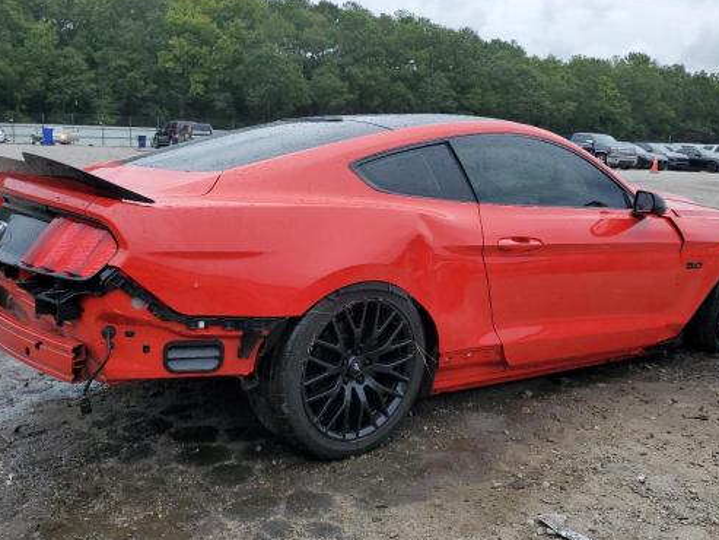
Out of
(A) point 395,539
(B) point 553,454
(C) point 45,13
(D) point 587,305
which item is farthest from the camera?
(C) point 45,13

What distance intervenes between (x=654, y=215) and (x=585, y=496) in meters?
1.96

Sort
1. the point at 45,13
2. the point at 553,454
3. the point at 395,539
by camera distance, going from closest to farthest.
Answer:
1. the point at 395,539
2. the point at 553,454
3. the point at 45,13

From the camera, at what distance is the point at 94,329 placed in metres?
2.77

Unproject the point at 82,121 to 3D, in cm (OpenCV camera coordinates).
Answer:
(-2156, -1152, 6088)

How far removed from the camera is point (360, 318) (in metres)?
3.17

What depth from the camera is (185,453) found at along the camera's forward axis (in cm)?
330

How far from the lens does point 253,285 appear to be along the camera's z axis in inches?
113

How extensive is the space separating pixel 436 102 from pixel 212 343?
7520cm

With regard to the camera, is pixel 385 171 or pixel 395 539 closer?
pixel 395 539

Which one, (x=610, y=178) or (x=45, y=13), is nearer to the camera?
(x=610, y=178)

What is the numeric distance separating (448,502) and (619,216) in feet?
6.65

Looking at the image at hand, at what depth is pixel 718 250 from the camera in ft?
15.4

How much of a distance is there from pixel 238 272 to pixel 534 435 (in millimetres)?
1673

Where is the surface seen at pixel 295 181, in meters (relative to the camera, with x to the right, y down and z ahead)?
(-0.26, -0.36, 3.14)

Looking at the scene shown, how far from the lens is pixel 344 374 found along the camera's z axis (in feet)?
10.4

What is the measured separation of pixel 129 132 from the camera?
5402 centimetres

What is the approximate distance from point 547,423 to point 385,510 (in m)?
1.21

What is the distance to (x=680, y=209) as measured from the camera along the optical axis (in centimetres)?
463

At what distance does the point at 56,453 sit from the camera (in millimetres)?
3279

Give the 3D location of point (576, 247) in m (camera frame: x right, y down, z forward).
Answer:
(1.11, -0.12, 3.88)

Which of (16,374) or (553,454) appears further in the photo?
(16,374)

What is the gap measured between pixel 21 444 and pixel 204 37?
6866 centimetres
